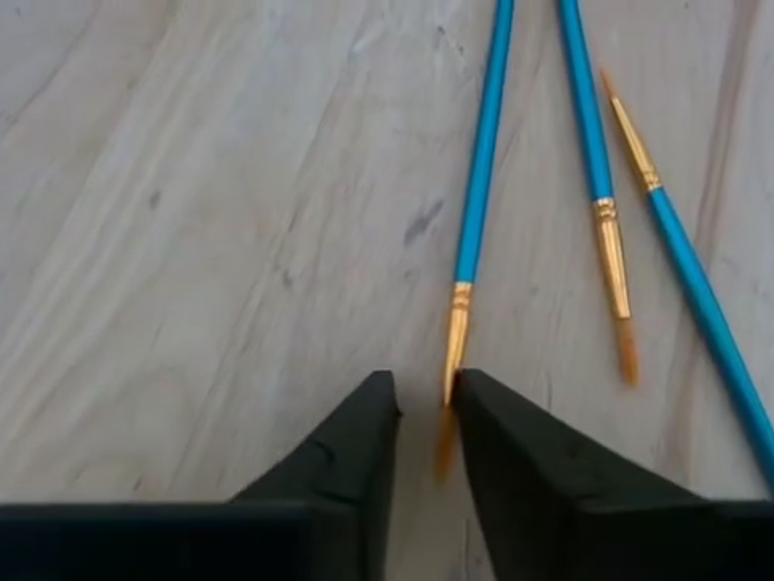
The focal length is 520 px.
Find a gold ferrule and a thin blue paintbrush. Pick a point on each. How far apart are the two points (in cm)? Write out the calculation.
Gold ferrule: pixel (607, 226), depth: about 11.5 cm
Thin blue paintbrush: pixel (703, 305), depth: about 11.2 cm
Offset in the image plane: about 2.6 cm
Depth offset = 11.5 - 11.2 = 0.3 cm
Distance = sqrt(offset in the image plane^2 + depth offset^2) = sqrt(2.6^2 + 0.3^2) = 2.6 cm
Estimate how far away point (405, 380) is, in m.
0.109
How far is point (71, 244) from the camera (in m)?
0.112
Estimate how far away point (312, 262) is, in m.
0.113
